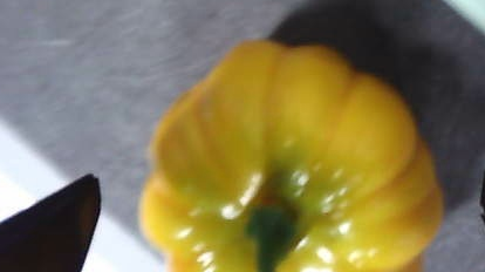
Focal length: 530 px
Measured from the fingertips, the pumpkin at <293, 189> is 0.2 centimetres away.
